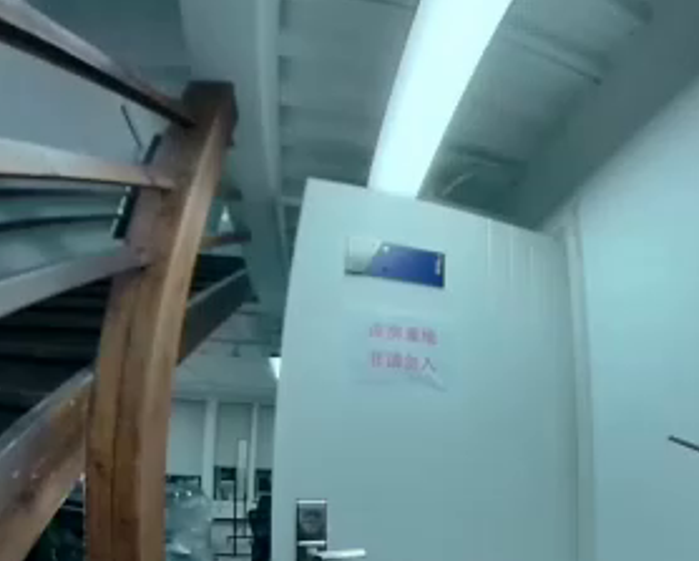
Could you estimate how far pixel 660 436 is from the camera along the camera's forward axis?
0.64 m

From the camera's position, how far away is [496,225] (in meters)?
1.19

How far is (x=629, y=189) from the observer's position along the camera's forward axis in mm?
944

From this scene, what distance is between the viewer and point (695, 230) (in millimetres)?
689

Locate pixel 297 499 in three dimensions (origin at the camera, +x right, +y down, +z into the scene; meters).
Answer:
(-0.142, 0.487, 0.797)

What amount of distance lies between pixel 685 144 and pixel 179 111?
1296 mm

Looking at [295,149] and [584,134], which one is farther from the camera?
[295,149]

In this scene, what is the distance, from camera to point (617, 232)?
964mm

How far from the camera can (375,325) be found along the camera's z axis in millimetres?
995

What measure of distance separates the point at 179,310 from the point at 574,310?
1.17 meters

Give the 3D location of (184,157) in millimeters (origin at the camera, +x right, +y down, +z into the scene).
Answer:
(-465, -354, 1128)

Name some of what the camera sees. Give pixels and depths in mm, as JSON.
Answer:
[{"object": "lock", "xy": [315, 554], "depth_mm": 739}]

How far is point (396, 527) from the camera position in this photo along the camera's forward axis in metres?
0.78

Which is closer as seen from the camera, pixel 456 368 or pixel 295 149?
pixel 456 368

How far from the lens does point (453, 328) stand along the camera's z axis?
101.8 centimetres

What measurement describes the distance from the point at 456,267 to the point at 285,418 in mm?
628

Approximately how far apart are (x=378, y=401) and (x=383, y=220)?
0.52 metres

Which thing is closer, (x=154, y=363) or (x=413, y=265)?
(x=154, y=363)
